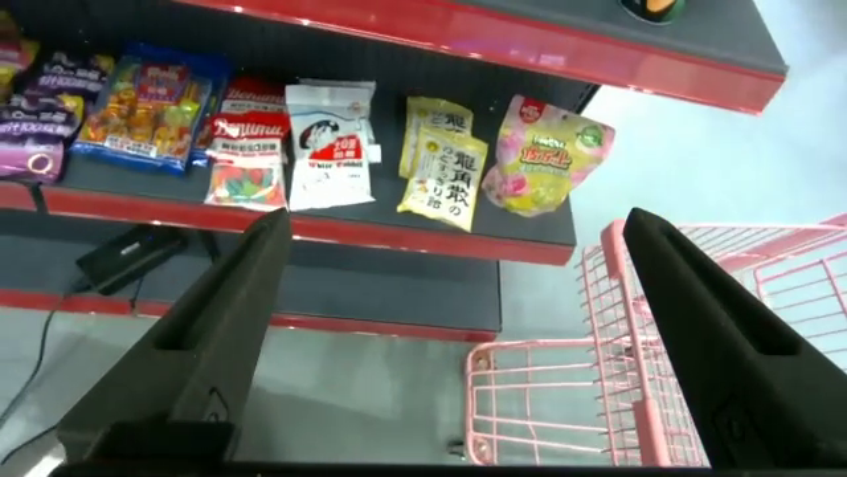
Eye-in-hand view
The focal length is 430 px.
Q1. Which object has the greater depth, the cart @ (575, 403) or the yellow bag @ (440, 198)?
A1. Probably the cart.

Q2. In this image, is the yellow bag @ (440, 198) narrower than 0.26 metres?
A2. Yes.

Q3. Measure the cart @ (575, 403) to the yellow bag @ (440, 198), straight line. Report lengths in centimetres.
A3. It's about 74.6 centimetres.

